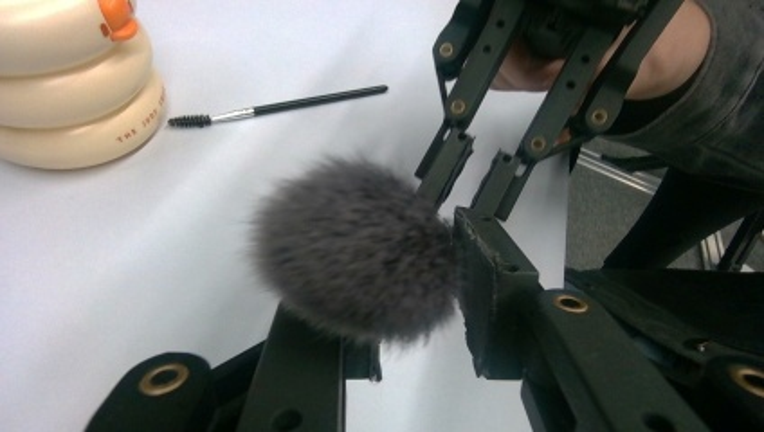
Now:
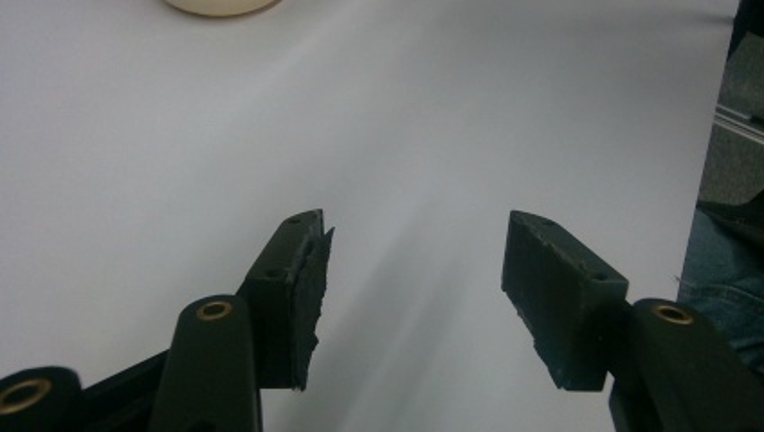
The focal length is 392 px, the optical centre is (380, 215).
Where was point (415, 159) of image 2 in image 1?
hidden
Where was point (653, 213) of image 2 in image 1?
hidden
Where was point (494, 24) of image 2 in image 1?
[372, 150]
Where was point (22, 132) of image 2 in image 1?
out of view
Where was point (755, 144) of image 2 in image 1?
[607, 178]
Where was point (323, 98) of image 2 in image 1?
[200, 255]
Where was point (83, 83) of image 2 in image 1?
out of view
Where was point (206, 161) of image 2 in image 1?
[58, 358]
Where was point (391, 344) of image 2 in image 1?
out of view
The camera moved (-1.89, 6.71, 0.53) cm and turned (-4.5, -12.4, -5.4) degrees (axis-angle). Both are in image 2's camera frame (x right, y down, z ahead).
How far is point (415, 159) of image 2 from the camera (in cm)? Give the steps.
In image 1: hidden, so can't triangulate
Depth by eye ≈ 21.4 cm
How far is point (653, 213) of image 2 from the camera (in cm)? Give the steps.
In image 1: hidden, so can't triangulate
Depth by eye ≈ 20.8 cm
